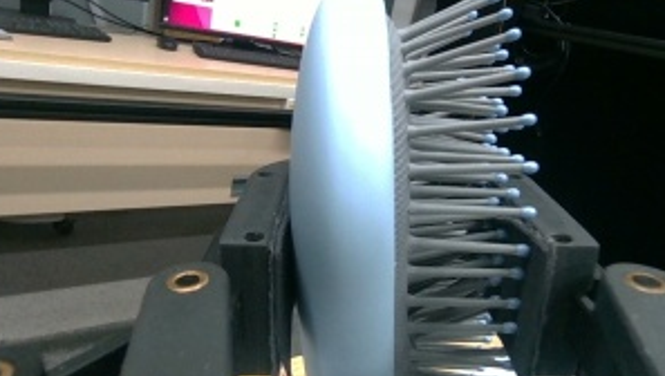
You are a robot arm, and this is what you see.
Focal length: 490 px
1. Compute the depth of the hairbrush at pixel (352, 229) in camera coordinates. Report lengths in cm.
It's roughly 7.6 cm from the lens.
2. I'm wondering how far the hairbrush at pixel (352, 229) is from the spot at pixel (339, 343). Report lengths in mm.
Close to 19 mm.
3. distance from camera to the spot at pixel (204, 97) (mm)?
It's about 1295 mm away.
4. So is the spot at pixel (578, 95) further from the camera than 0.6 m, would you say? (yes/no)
yes
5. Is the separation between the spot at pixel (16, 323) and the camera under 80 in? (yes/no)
yes
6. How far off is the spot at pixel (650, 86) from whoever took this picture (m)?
Somewhere near 1.153 m.
